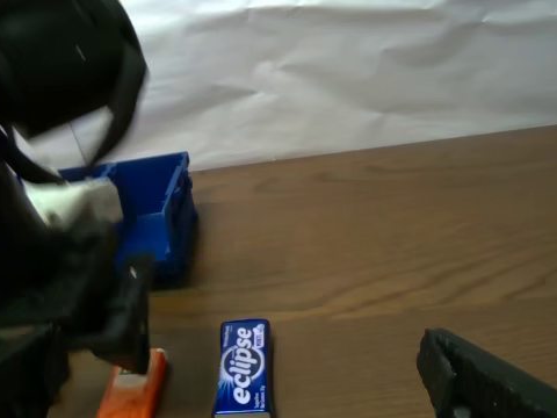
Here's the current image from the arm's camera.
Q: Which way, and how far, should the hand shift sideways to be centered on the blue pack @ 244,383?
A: left 0.3 cm
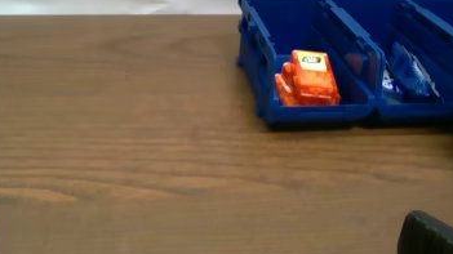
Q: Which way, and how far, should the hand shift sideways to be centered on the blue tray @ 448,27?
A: right 23.8 cm
